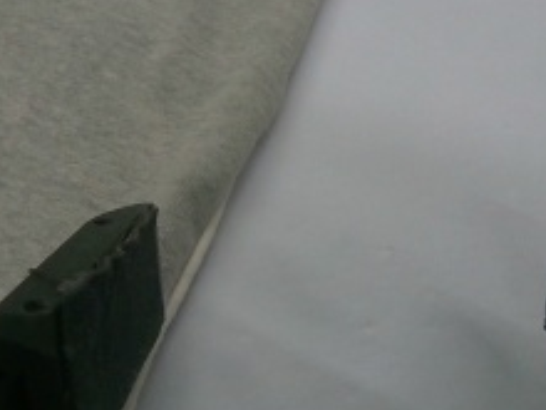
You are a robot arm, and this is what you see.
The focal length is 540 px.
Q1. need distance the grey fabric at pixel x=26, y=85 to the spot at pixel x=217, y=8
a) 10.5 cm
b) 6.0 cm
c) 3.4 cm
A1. b

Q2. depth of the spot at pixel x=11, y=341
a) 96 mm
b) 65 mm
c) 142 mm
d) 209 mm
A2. b

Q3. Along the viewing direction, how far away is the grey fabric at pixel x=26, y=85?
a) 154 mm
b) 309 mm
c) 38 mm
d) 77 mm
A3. a

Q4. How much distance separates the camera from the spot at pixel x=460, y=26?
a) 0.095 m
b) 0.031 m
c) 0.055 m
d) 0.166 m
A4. d

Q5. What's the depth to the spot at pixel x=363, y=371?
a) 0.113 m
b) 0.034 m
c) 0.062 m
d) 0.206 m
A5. a

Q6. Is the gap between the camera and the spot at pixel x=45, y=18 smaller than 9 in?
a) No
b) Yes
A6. b

